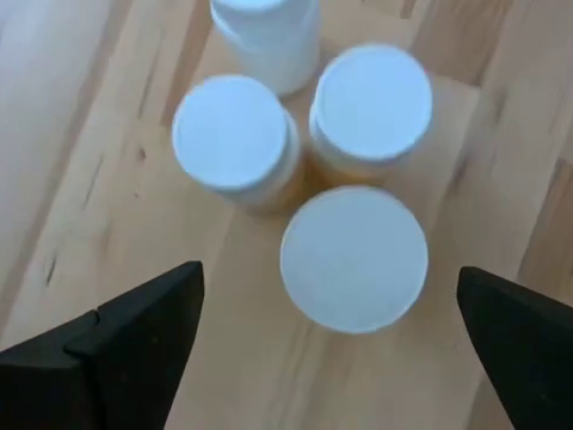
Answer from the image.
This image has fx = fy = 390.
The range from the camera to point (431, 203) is eighteen centimetres.
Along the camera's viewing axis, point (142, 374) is seven centimetres out.
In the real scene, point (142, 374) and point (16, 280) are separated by sixteen centimetres, point to point.
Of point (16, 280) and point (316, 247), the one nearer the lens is point (316, 247).
